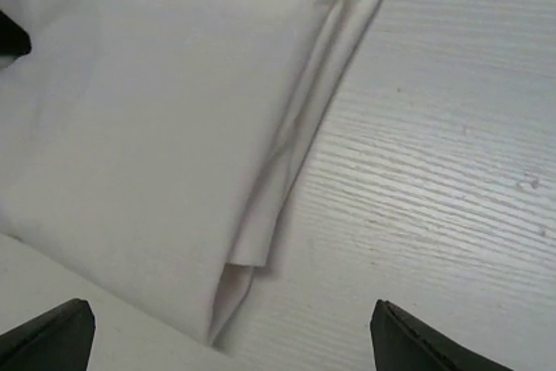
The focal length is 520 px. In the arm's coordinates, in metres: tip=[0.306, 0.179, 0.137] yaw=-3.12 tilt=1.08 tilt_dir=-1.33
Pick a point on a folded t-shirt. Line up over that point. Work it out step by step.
Folded t-shirt: pixel (133, 116)
Spot straight below the gripper: (332, 323)
Error right in the image ≈ -0.120 m
Error up in the image ≈ 0.127 m
Image right, in the arm's axes = (cos(yaw), sin(yaw)) = (cos(-3.12), sin(-3.12)) = (-1.000, -0.022)
Image up, in the arm's axes = (-sin(yaw), cos(yaw)) = (0.022, -1.000)
Move = error right × image right + error up × image up = -0.120 × (-1.000, -0.022) + 0.127 × (0.022, -1.000) = (0.123, -0.124) m
Target = tip + move = (0.306, 0.179) + (0.123, -0.124) = (0.429, 0.055) m
Length of the move = √(0.123² + (-0.124)²) = 0.175 m
Already lined up (within 0.02 m)? 0.175 ≥ 0.02, so no
